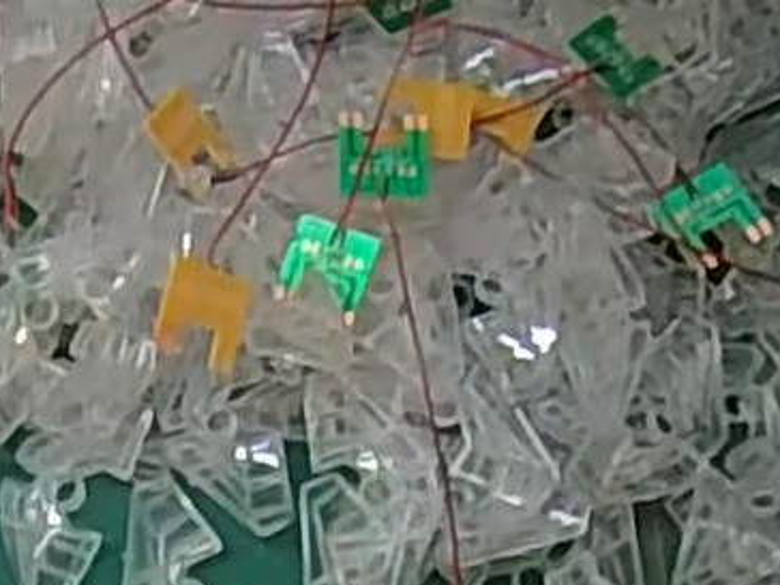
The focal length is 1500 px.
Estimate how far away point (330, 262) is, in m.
0.392
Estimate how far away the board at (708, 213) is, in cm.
42.4
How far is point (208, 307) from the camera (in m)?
0.396
